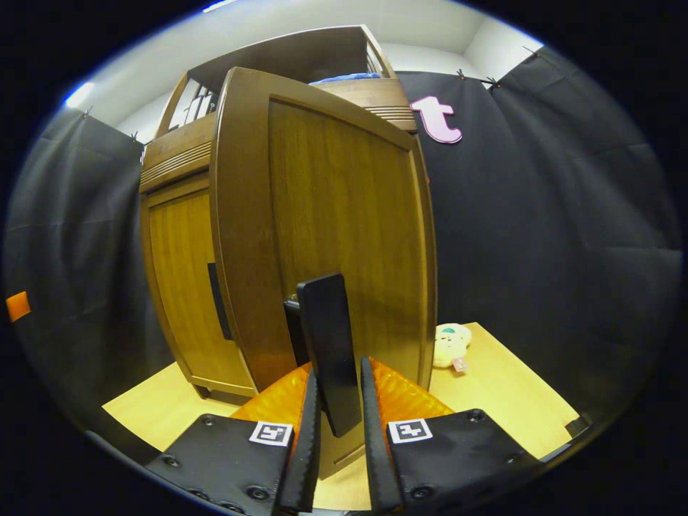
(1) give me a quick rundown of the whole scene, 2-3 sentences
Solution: A wooden cabinet with one door swung open stands on a light wood surface, with the gripper at the door's handle. Dark curtains hang around it, with a letter t decoration up on the right. A small plush toy sits to the right of the cabinet.
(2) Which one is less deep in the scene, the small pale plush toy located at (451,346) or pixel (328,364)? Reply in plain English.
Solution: Between the small pale plush toy located at (451,346) and pixel (328,364), the one closer to the camera is pixel (328,364).
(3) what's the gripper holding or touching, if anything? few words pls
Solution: black handle on the cabinet door
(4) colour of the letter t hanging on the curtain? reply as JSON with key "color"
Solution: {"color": "pink"}
